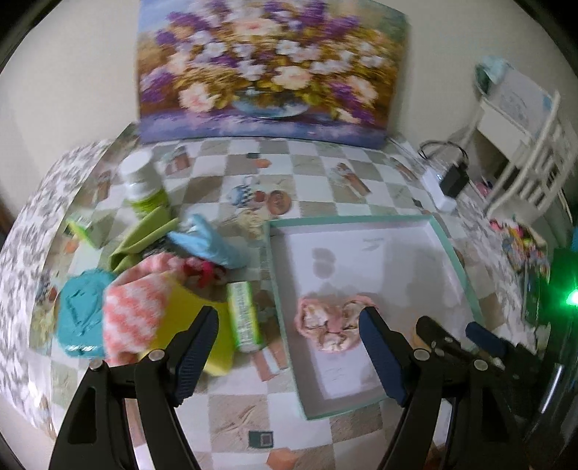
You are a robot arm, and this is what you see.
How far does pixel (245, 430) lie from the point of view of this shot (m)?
0.157
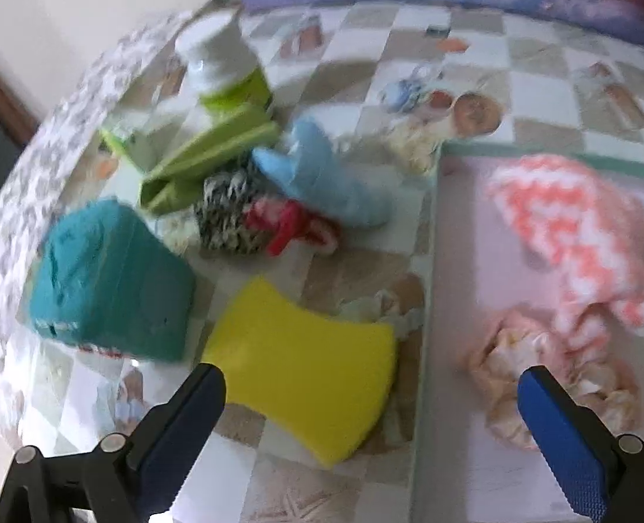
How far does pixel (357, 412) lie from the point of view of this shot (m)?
0.159
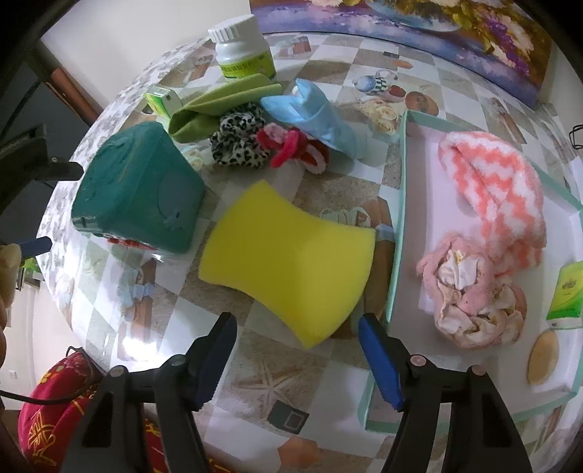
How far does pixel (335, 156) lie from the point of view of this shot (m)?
0.171
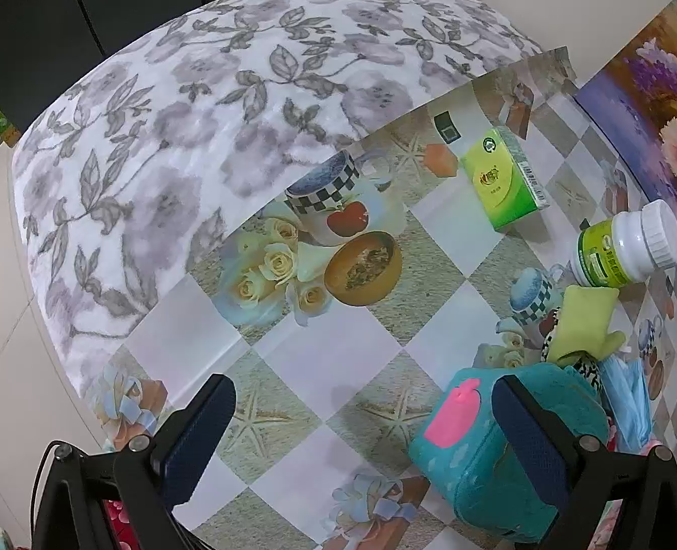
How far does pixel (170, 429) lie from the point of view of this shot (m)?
0.072
